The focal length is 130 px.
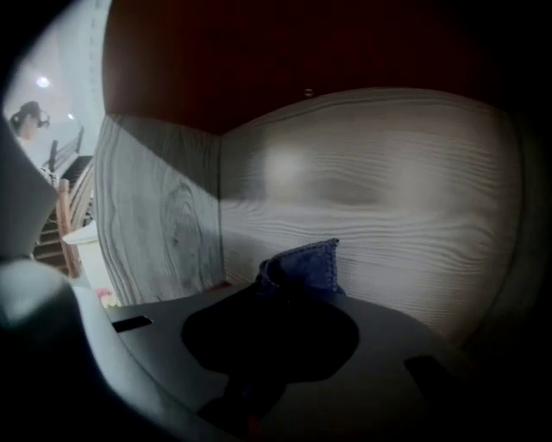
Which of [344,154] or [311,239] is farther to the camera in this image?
[311,239]

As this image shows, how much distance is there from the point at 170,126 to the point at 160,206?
0.084 meters

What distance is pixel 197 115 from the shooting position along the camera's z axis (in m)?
0.096

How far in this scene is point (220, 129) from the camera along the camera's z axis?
130 mm

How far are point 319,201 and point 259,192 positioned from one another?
0.194ft

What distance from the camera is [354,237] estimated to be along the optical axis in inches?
3.19

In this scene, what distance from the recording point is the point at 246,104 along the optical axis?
0.089m

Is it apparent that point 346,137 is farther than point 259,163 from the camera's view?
No

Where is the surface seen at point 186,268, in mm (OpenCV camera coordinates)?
(-107, 59, 133)

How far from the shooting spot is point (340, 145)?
7.8 cm

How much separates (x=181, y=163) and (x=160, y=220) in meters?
0.063

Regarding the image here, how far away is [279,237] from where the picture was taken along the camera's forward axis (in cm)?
11.7

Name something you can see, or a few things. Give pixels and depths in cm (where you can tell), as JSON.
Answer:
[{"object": "grey back panel", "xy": [371, 182], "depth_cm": 7.1}, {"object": "blue cloth", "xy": [306, 263]}]

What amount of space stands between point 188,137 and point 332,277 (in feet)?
0.660

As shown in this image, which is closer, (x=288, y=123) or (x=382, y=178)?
(x=382, y=178)

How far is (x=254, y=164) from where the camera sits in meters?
0.123

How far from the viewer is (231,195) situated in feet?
0.488

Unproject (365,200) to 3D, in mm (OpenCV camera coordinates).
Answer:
(58, -12, 75)
